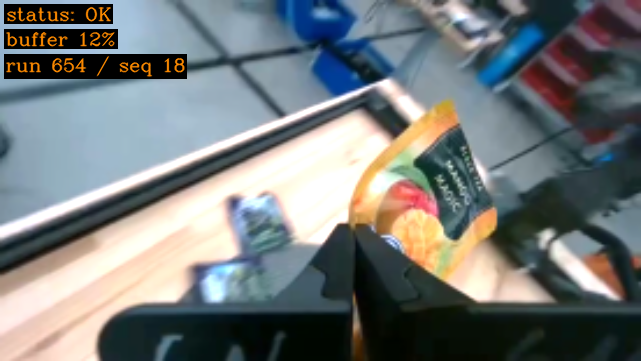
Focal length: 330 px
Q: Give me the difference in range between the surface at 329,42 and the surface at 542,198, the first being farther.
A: Around 1662 mm, I think.
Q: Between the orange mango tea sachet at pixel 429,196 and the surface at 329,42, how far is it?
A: 2258 mm
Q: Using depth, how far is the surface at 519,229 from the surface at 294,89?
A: Close to 1736 mm.
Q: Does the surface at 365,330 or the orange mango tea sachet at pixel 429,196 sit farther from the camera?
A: That would be the orange mango tea sachet at pixel 429,196.
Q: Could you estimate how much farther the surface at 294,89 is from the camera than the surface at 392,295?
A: Something like 2005 mm.
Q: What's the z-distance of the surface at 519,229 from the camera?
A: Roughly 555 mm.
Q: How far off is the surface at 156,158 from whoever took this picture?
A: It's about 1332 mm away.
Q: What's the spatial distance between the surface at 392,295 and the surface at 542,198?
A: 562 mm
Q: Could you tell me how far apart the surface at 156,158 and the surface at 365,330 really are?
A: Estimated: 1436 mm.
